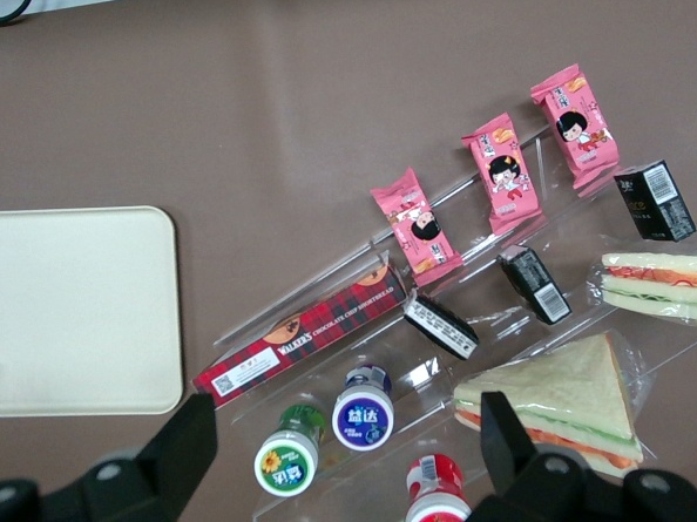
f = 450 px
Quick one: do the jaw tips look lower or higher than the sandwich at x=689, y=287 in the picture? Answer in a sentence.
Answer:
In the picture, the jaw tips appear lower than the sandwich at x=689, y=287.
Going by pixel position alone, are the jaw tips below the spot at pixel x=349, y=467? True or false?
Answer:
False.
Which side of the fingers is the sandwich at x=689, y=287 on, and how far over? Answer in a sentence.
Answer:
The side-to-side move that centers the gripper on the sandwich at x=689, y=287 is 24.9 centimetres to the right.
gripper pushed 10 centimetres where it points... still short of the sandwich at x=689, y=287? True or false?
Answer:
true
